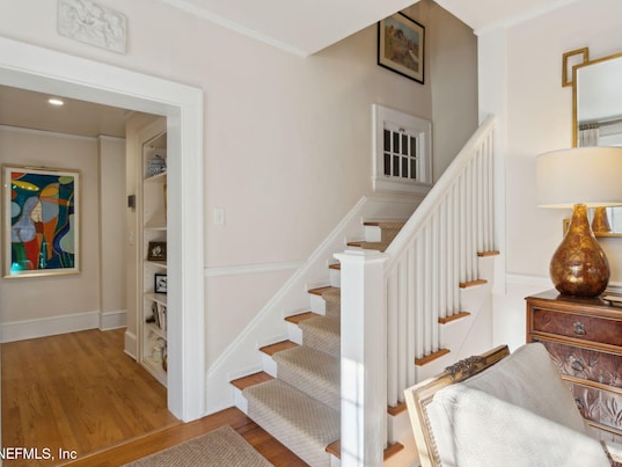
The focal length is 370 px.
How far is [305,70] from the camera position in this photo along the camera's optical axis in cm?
283

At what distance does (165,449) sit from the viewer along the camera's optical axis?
80.1 inches

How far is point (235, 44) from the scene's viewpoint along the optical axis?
245 cm

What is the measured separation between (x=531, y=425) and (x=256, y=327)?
1946 mm

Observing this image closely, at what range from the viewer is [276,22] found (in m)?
2.39

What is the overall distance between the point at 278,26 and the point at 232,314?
1.94 m

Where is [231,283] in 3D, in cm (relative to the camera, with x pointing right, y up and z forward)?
(-53, -33, 247)

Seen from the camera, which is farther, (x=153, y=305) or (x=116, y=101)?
(x=153, y=305)

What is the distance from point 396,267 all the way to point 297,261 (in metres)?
1.20

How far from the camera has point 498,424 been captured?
2.93 feet

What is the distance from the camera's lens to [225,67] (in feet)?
7.91

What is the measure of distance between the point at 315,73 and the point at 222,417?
8.36 ft

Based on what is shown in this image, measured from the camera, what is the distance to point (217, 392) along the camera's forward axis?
7.90 feet

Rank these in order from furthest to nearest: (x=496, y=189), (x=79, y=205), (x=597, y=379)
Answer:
1. (x=79, y=205)
2. (x=496, y=189)
3. (x=597, y=379)

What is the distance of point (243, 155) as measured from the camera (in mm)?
2497

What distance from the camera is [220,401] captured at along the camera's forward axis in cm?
242

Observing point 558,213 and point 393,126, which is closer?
point 558,213

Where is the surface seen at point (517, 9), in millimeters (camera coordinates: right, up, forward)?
(1250, 1355, 2187)

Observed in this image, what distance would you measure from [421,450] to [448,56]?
3941mm

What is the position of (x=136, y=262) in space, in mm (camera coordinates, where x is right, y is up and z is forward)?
(-1618, -267, 3462)

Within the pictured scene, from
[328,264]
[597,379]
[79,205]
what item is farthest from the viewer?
[79,205]

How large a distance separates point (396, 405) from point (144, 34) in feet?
7.75

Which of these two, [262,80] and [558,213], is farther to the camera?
[262,80]
